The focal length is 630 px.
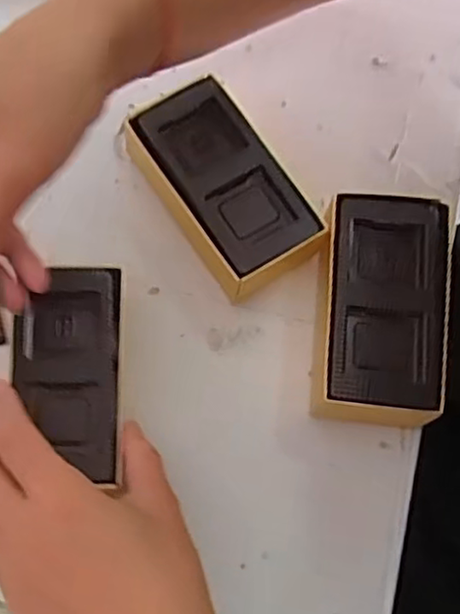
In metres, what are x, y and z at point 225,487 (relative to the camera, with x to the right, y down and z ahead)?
(-0.003, 0.095, 0.322)

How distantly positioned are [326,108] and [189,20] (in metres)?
0.142

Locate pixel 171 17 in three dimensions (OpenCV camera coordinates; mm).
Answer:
(-27, -117, 285)

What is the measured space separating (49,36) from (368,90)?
0.239 meters

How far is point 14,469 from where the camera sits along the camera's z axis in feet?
0.798

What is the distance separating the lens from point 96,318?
1.037 feet

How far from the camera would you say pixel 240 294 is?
1.182 ft

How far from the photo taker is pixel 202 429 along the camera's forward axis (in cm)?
33.3

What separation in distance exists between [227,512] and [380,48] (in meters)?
0.300

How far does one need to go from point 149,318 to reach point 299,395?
0.090m

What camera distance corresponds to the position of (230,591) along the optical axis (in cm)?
29.6

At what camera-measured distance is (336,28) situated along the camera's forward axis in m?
0.440

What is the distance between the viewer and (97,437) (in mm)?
293

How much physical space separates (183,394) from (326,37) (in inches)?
9.56

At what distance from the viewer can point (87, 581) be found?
0.728 feet

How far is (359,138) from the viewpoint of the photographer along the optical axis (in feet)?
1.358

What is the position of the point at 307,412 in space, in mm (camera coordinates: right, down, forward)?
(39, 59, 342)
